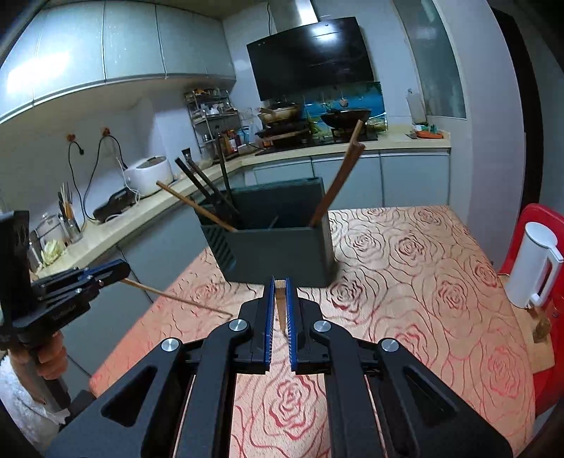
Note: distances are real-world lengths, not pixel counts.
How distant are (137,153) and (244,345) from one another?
1623 mm

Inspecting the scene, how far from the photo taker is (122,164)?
1.116 meters

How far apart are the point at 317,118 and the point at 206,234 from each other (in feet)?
4.751

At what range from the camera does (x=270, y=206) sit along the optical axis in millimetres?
345

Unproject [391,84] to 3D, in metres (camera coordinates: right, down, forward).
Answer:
(0.774, -1.023, 1.106)

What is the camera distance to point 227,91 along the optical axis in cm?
153.0

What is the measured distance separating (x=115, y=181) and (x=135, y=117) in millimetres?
476

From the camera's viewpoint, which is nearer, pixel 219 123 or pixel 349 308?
pixel 349 308

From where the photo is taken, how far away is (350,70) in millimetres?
1091

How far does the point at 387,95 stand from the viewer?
1164 millimetres

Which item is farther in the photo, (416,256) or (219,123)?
(219,123)

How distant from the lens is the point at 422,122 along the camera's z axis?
3.520 ft

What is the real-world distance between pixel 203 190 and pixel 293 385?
28.8 centimetres

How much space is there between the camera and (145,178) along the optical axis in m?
0.994

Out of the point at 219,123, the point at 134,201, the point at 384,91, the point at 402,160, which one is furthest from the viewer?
the point at 219,123

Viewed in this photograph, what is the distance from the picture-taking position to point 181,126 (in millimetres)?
1271

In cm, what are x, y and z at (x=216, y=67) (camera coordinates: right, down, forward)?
(-48.8, -125.7, 126.3)

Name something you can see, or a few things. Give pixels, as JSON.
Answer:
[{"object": "white kettle", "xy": [536, 268]}]
